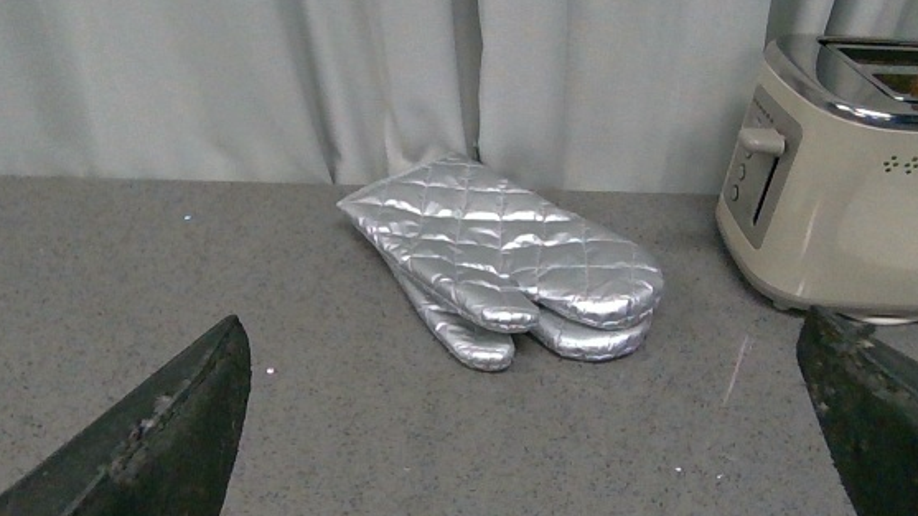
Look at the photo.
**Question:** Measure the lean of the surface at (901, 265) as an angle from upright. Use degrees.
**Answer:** 4

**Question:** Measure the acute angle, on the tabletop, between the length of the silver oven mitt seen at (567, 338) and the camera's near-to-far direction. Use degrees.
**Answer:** 89

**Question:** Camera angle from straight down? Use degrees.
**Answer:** 53

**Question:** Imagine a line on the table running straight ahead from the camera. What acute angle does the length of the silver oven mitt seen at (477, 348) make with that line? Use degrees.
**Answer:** 56

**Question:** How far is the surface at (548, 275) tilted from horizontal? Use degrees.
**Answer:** 12

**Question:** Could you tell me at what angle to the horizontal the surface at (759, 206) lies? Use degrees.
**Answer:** 88

